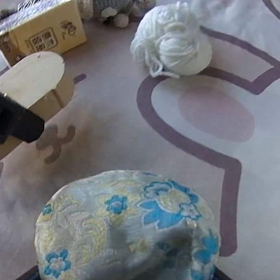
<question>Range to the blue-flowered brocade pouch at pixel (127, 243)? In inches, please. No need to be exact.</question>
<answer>approximately 4 inches</answer>
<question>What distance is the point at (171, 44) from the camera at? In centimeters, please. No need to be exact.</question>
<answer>approximately 22 centimeters</answer>
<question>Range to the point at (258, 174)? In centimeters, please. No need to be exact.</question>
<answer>approximately 20 centimeters</answer>
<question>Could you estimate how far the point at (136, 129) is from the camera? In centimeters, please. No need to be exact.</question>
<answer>approximately 23 centimeters</answer>
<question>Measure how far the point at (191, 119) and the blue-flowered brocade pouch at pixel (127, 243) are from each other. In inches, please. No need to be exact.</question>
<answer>approximately 6 inches</answer>
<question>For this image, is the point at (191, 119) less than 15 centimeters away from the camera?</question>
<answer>no</answer>
